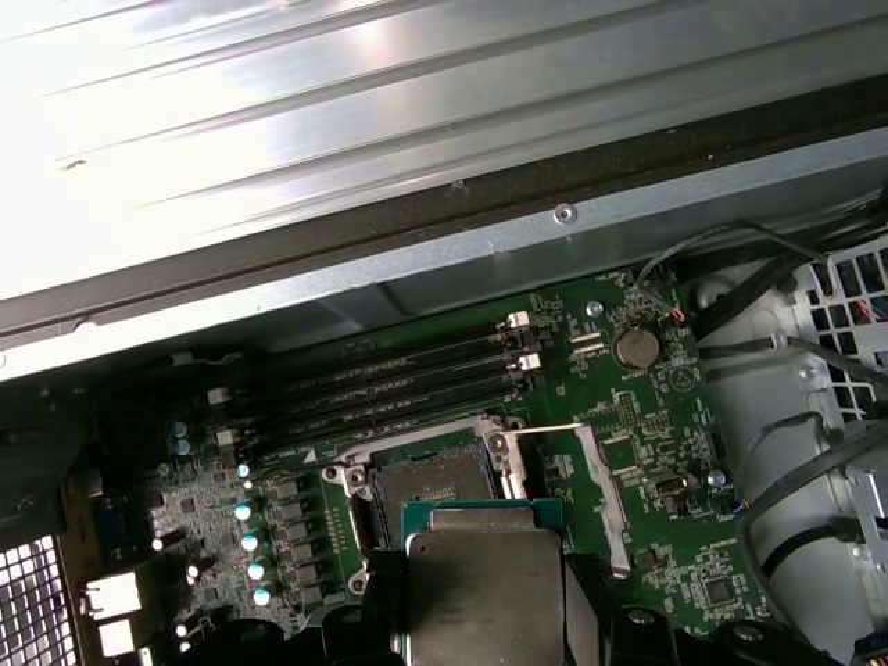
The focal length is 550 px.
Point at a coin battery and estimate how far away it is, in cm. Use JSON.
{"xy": [636, 344], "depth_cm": 26.6}
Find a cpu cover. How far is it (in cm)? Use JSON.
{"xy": [601, 487], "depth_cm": 26.6}
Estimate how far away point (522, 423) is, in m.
0.268
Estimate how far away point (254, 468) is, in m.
0.272
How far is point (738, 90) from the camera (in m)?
0.299
